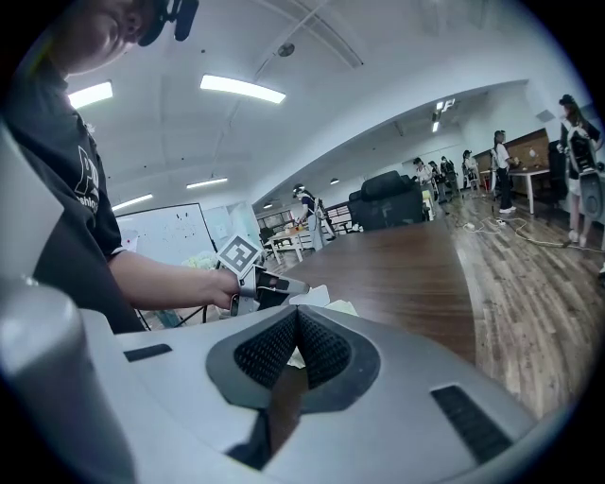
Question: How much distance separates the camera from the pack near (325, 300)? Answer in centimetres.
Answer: About 31 centimetres from the camera.

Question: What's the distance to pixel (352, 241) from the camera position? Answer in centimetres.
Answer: Estimated at 97 centimetres.

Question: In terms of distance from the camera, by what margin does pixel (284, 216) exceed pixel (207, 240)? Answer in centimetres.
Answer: About 415 centimetres further away.

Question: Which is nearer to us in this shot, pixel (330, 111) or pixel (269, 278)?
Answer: I'd say pixel (269, 278).

